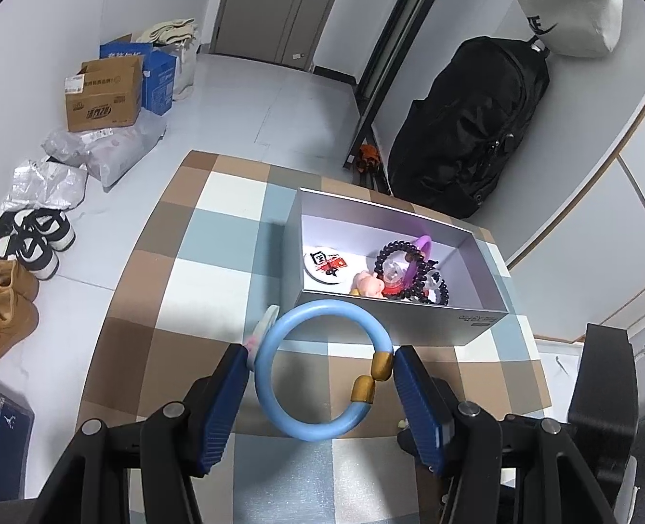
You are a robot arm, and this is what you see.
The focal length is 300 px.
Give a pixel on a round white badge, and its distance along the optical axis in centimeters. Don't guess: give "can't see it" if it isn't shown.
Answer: (326, 266), 25.5 cm
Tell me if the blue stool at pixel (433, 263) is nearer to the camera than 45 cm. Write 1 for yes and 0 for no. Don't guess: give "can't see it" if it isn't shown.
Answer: can't see it
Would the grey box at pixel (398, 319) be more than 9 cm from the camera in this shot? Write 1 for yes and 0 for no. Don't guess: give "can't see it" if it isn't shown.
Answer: 1
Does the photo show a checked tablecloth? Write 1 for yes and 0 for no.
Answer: 1
